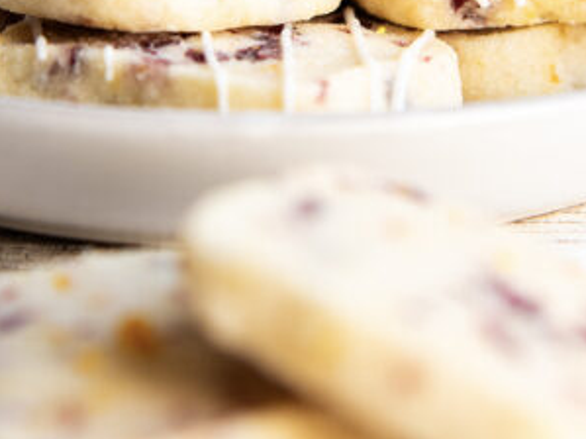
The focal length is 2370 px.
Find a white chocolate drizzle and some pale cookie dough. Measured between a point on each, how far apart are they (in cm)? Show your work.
White chocolate drizzle: at (367, 61), depth ≈ 27.6 cm
Pale cookie dough: at (228, 69), depth ≈ 27.1 cm
Offset across the image ≈ 1.6 cm
Depth offset = 27.6 − 27.1 = 0.5 cm
Straight-line distance = √(offset across the image² + depth offset²) = √(1.6² + 0.5²) = 1.7 cm
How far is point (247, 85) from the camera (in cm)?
26.8
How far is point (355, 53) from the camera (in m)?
0.279
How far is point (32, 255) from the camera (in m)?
0.268
